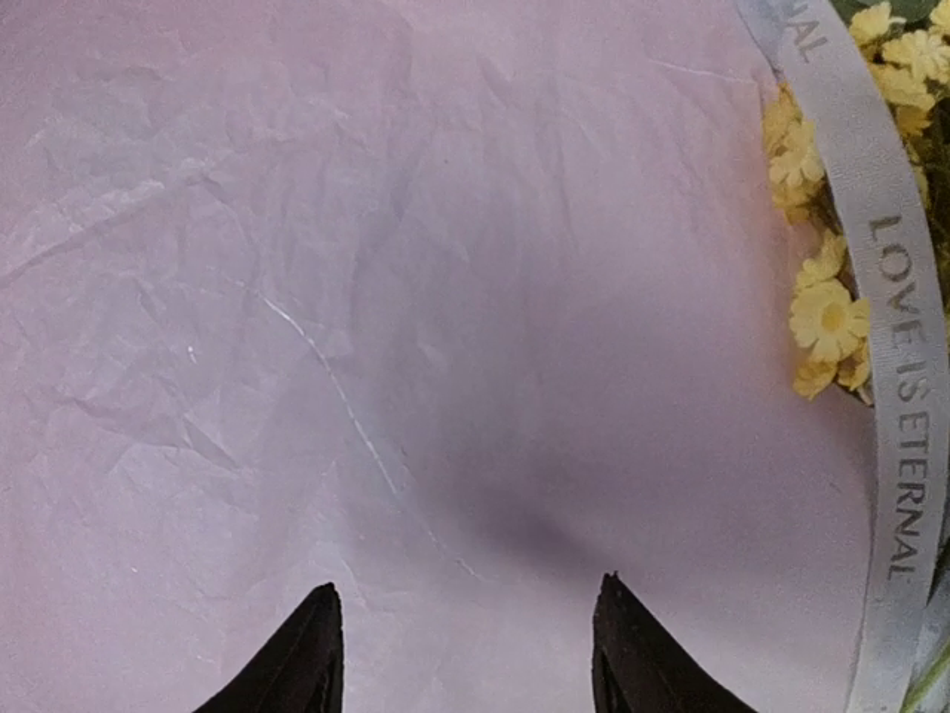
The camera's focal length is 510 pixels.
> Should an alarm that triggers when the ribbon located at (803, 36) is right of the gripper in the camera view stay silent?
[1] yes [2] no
2
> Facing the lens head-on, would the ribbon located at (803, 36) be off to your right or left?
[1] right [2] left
2
